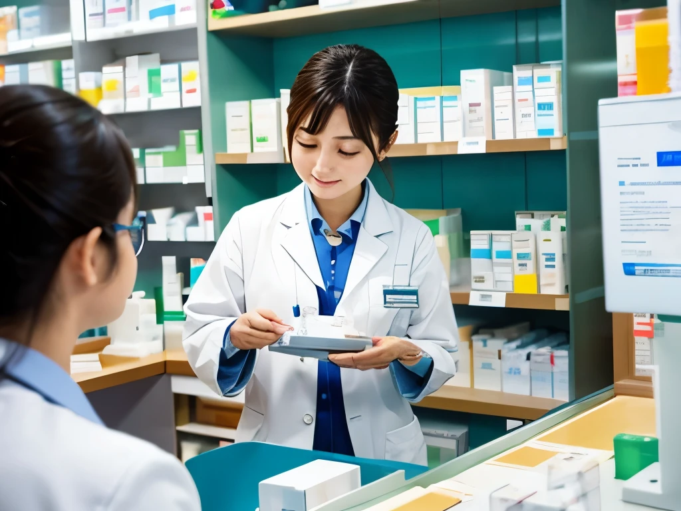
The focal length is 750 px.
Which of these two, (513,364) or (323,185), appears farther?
(513,364)

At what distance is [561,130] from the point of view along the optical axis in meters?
2.81

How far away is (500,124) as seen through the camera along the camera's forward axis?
294cm

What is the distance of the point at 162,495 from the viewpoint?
2.23 feet

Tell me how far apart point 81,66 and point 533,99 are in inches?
98.7

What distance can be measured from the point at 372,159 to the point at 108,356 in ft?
7.23

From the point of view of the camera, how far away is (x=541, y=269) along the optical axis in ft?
9.51

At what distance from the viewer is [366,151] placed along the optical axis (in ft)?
6.50

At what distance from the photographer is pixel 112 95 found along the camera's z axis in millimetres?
4027

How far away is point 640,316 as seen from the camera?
224 cm

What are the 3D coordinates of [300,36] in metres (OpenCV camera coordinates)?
(-0.21, -1.14, 3.90)

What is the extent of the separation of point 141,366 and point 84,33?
187 cm

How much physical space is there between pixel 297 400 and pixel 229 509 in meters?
0.50

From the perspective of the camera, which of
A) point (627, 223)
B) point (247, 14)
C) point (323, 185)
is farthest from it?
point (247, 14)

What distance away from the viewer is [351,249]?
2.07 metres

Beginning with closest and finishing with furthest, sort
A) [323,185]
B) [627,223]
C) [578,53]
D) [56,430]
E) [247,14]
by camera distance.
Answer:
[56,430] < [627,223] < [323,185] < [578,53] < [247,14]

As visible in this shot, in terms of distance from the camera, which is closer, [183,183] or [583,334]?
[583,334]

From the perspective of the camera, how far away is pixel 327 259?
2.08 meters

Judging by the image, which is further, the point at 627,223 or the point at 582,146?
the point at 582,146

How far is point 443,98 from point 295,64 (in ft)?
3.74

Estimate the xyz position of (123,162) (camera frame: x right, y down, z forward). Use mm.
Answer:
(-226, -97, 778)

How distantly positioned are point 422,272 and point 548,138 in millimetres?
1083

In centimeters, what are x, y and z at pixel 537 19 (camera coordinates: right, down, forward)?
(86, -103, 327)
